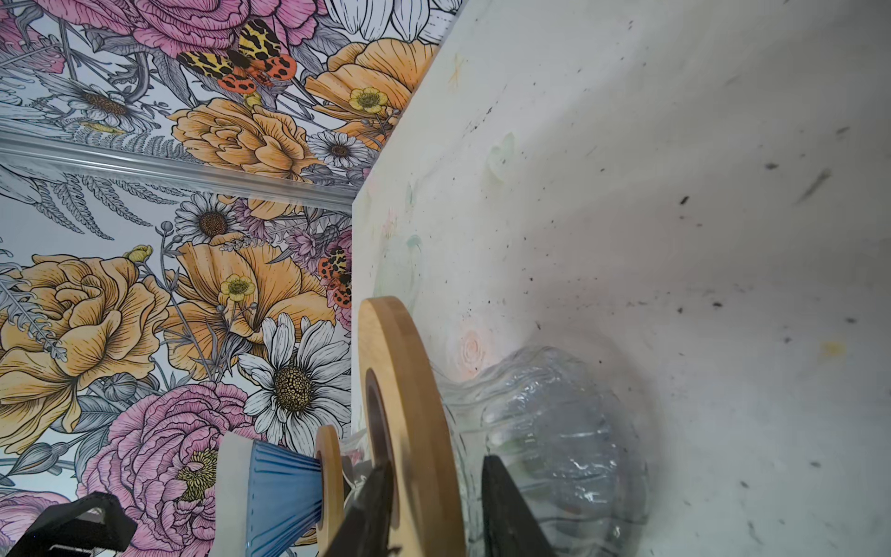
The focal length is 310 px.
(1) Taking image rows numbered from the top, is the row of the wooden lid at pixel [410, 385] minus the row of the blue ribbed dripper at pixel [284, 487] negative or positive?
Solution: negative
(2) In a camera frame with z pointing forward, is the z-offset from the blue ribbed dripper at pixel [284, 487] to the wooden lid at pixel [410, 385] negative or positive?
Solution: negative
